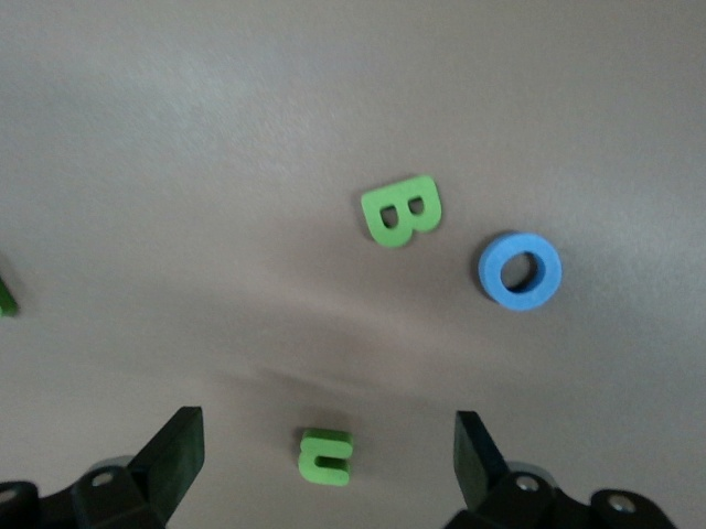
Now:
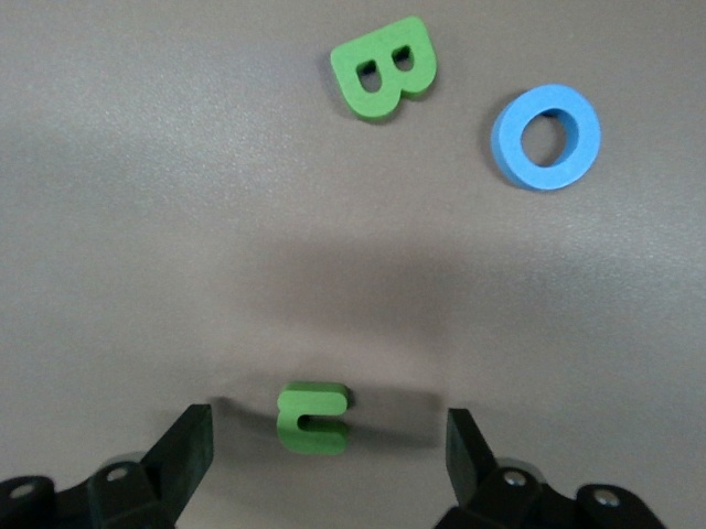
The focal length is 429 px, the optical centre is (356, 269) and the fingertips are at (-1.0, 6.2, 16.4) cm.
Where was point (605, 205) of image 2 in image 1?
[560, 325]
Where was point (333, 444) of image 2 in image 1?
[340, 478]
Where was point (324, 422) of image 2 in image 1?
[335, 461]
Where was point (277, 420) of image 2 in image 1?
[299, 457]
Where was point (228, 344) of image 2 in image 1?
[257, 400]
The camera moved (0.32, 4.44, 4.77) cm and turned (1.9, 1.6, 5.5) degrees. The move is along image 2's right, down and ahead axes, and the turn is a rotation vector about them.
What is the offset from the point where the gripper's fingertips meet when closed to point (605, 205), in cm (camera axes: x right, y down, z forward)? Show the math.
In image 1: (560, 325)
Lens distortion: small
Corrected for the turn = (560, 325) rotated by (-1.9, -1.6, -5.5) degrees = (551, 320)
Shift in y = 320 − 205 = 115 px
Pixels from centre = 320 − 269 = 51 px
Depth = (focal length × move down − pixels from centre × move ahead) / shift = (429 × 4.44 − 51 × 4.77) / 115 = (1904.76 − 243.27) / 115 = 1661.49 / 115 = 14.4 cm
Right of the camera = (x − centre x) × depth / focal length = (605 − 356) × 14.4 / 429 = 8.4 cm
Down from the camera = (y − centre y) × depth / focal length = (205 − 269) × 14.4 / 429 = -2.1 cm
From the fingertips = (right, down, depth) − fingertips = (8.4, -2.1, 14.4) − (-1.0, 6.2, 16.4) = (9.4, -8.3, -2.0) cm
Is that point where the fingertips would close? no
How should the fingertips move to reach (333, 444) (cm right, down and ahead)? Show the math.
In image 1: (340, 478)
Lens distortion: small
Corrected for the turn = (340, 478) rotated by (-1.9, -1.6, -5.5) degrees = (349, 497)
Shift in y = 497 − 444 = 53 px
Pixels from centre = 497 − 269 = 228 px
Depth = (focal length × move down − pixels from centre × move ahead) / shift = (429 × 4.44 − 228 × 4.77) / 53 = (1904.76 − 1087.56) / 53 = 817.2 / 53 = 15.4 cm
Right of the camera = (x − centre x) × depth / focal length = (333 − 356) × 15.4 / 429 = -0.8 cm
Down from the camera = (y − centre y) × depth / focal length = (444 − 269) × 15.4 / 429 = 6.3 cm
From the fingertips = (right, down, depth) − fingertips = (-0.8, 6.3, 15.4) − (-1.0, 6.2, 16.4) = (0.2, 0.1, -1.0) cm
Is that point where the fingertips would close? yes
